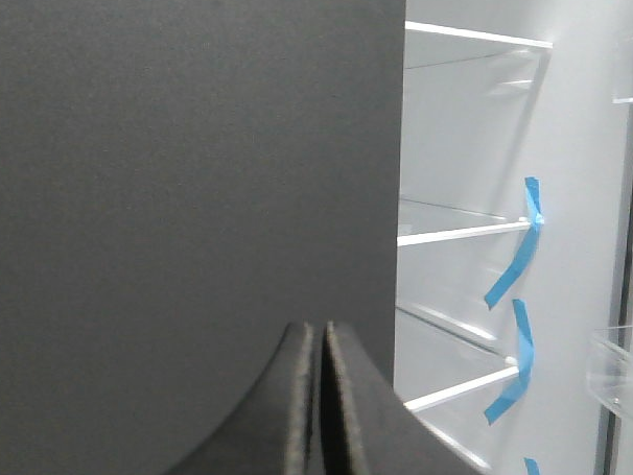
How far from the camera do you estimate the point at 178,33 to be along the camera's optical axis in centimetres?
31.1

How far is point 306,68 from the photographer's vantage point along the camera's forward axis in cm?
35.1

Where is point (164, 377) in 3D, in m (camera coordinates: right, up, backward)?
(-0.100, -0.092, -0.345)

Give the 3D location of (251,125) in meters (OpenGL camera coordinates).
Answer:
(-0.044, 0.075, -0.341)

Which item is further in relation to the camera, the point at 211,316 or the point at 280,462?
the point at 211,316

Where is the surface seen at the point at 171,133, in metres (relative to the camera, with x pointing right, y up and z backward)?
(-0.090, 0.065, -0.318)

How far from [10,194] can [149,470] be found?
19.7 cm

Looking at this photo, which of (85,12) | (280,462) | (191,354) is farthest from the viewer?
(191,354)

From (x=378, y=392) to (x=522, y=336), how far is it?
0.778m

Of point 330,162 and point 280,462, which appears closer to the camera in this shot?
point 280,462

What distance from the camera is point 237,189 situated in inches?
13.54

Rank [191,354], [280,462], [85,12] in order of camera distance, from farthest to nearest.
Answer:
[191,354]
[85,12]
[280,462]

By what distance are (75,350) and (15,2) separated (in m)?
0.198

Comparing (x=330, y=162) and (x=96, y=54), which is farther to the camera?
(x=330, y=162)

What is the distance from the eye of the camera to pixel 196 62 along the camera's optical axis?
0.318 metres

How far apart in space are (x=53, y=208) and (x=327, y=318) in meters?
0.195

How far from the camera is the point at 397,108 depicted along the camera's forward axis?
389 mm

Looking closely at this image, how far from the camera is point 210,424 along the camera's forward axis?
353 millimetres

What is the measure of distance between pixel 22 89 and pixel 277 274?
0.629 feet

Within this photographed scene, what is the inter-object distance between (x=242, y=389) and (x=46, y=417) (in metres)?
0.119

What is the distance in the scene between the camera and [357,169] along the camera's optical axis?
38.3 cm

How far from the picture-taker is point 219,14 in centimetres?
32.0

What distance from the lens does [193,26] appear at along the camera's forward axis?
314mm
